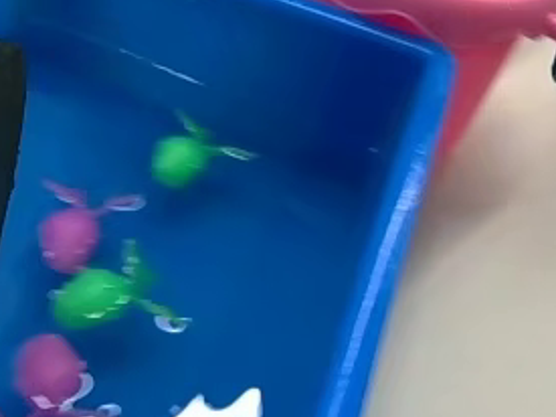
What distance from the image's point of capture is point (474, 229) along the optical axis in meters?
0.332

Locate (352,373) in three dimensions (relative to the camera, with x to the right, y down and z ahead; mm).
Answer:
(18, 39, 199)

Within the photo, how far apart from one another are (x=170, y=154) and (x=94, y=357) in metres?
0.089

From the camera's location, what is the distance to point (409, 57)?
29.2 cm

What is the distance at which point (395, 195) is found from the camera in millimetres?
238

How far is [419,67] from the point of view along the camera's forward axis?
293 mm

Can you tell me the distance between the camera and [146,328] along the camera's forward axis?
0.258 m

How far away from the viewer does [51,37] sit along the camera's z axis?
33.4cm

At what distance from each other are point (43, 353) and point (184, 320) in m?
0.048

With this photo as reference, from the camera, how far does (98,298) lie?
0.247 meters

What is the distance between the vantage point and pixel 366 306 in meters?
0.212

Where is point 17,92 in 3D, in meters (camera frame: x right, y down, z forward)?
(-0.032, -0.014, 0.095)

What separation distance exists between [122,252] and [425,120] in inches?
4.42

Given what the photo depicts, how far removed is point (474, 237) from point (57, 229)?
165 millimetres

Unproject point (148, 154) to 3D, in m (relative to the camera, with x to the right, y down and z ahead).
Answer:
(-0.051, -0.022, 0.315)

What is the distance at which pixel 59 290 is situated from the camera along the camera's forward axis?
255mm
